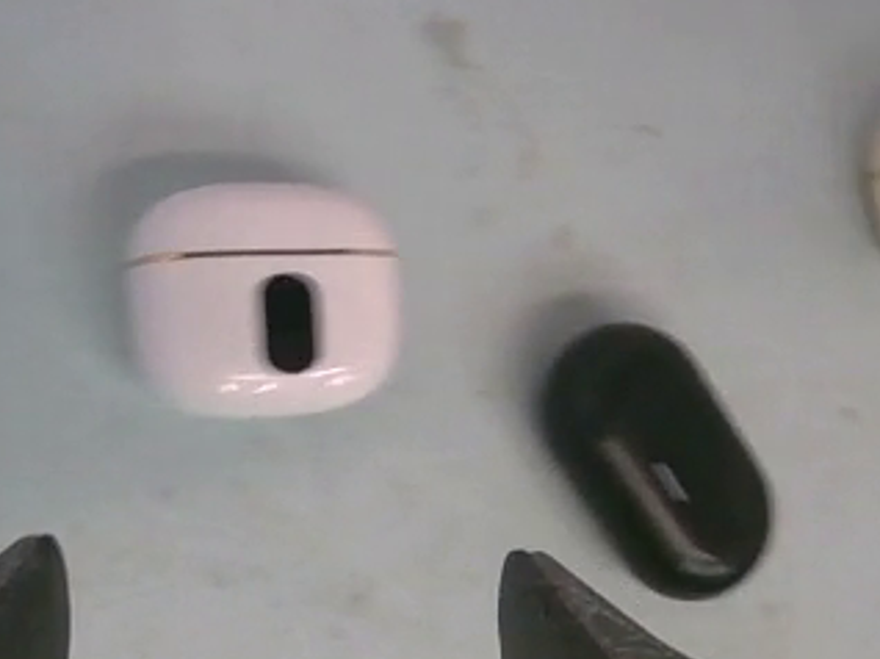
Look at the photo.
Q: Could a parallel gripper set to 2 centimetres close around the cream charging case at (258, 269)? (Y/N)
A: N
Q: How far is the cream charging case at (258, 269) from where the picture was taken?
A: about 22.3 centimetres
